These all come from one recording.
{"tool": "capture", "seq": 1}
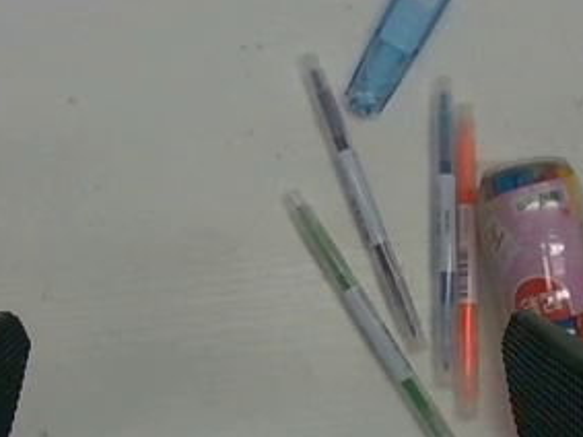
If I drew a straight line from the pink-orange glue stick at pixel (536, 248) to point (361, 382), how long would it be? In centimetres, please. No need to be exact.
Best guess: 10 cm.
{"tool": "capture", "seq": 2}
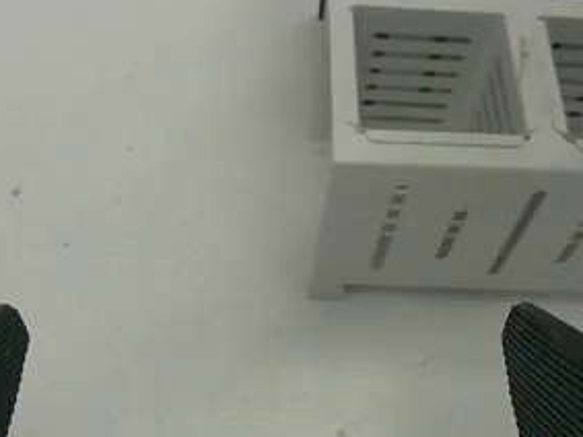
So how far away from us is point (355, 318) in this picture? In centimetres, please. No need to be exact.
It's 44 cm away.
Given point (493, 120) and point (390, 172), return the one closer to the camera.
Point (390, 172) is closer to the camera.
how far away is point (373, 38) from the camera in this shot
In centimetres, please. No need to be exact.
Its depth is about 40 cm.
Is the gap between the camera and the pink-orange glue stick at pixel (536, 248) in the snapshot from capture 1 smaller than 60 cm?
yep
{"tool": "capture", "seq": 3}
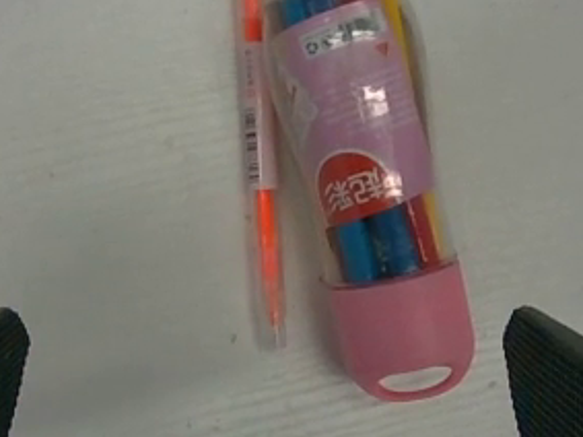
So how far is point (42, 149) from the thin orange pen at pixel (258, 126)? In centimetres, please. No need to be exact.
Looks like 7 cm.
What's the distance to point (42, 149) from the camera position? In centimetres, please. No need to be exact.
25 cm from the camera.
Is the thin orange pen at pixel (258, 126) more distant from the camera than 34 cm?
nope
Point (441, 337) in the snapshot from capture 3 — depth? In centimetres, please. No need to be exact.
I'd estimate 24 cm.
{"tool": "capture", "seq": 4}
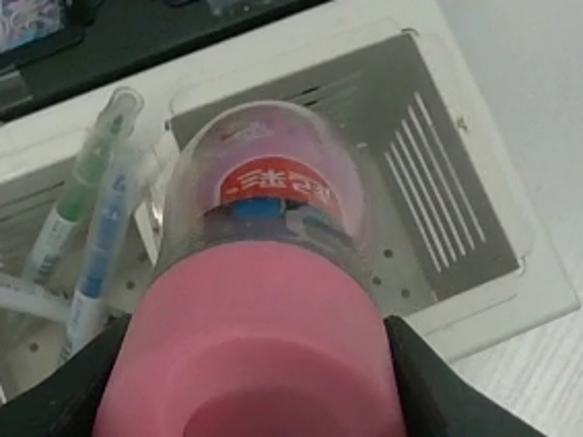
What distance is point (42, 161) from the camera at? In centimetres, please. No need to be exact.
Somewhere near 22 cm.
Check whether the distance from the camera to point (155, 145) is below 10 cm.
nope
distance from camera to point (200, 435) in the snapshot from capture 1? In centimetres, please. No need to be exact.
The depth is 35 cm.
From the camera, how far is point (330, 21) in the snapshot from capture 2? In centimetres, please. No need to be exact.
Somewhere near 38 cm.
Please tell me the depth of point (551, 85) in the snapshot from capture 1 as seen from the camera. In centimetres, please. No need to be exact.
About 42 cm.
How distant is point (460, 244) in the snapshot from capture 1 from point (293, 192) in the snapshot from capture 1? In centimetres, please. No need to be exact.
About 8 cm, straight-line.
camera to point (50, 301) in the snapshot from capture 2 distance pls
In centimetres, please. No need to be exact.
About 43 cm.
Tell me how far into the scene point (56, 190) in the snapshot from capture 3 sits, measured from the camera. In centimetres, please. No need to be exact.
26 cm.
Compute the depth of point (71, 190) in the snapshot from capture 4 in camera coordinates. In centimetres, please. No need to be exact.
The depth is 23 cm.
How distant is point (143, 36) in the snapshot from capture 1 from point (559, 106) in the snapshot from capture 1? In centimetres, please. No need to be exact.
Roughly 21 cm in a straight line.
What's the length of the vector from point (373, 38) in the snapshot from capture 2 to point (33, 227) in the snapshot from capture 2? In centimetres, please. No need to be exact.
I get 22 cm.
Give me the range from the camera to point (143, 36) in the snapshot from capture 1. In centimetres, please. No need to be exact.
40 cm or so.
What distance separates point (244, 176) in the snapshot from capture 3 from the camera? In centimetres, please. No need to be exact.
Its depth is about 27 cm.
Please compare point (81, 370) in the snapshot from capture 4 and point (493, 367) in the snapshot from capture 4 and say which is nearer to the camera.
Point (81, 370) in the snapshot from capture 4 is closer to the camera.
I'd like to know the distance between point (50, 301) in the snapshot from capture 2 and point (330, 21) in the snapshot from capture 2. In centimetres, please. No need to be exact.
21 cm or so.
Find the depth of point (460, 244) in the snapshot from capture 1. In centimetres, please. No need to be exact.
Around 38 cm.
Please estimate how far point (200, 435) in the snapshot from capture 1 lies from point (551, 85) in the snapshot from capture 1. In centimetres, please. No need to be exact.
Roughly 25 cm.
